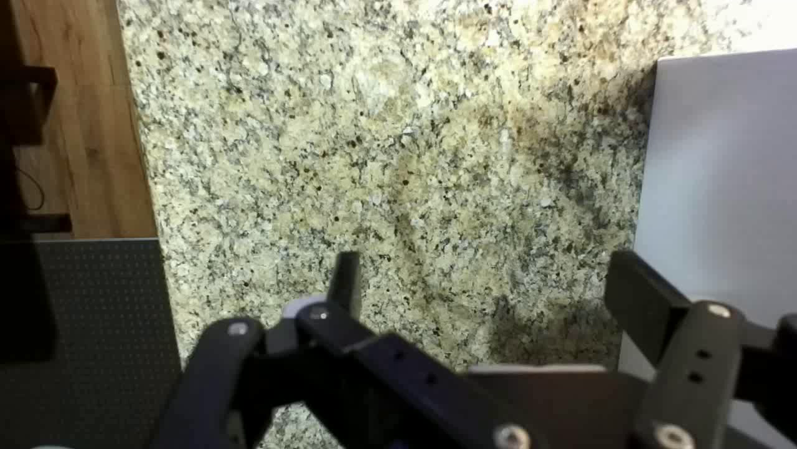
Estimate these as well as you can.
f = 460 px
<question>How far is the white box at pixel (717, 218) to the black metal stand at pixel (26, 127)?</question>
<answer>approx 156.1 cm</answer>
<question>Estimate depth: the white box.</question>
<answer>I'd say 31.4 cm.</answer>
